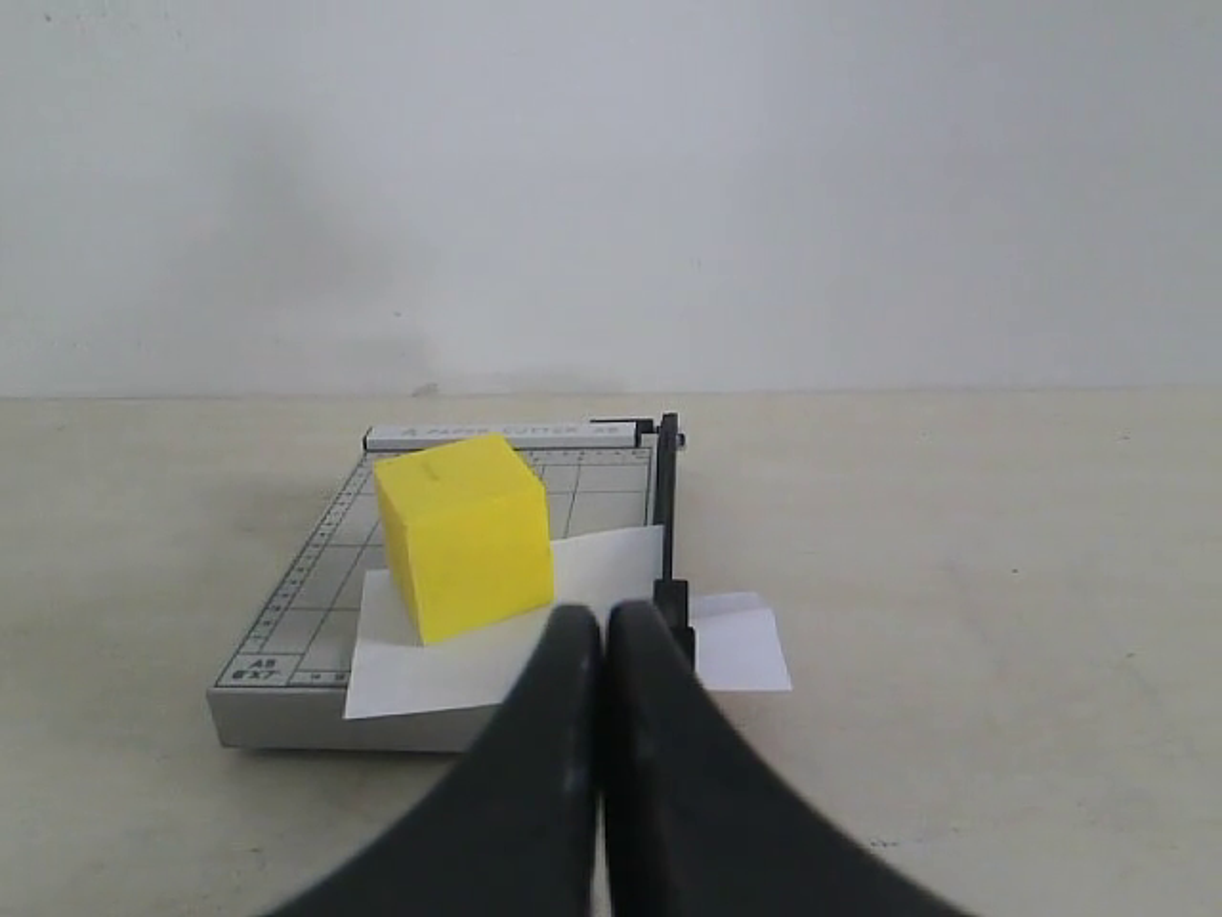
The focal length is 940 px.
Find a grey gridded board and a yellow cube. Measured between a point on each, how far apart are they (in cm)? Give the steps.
Grey gridded board: pixel (277, 692), depth ≈ 38.2 cm
Yellow cube: pixel (461, 505), depth ≈ 38.4 cm
Offset across the image ≈ 10.5 cm
Depth offset = 38.4 - 38.2 = 0.2 cm
Distance = √(offset across the image² + depth offset²) = √(10.5² + 0.2²) = 10.5 cm
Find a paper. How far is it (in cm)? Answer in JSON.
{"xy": [604, 568], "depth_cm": 43.9}
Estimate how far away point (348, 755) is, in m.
0.399
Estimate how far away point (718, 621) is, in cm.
40.6
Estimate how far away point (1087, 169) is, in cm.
60.0
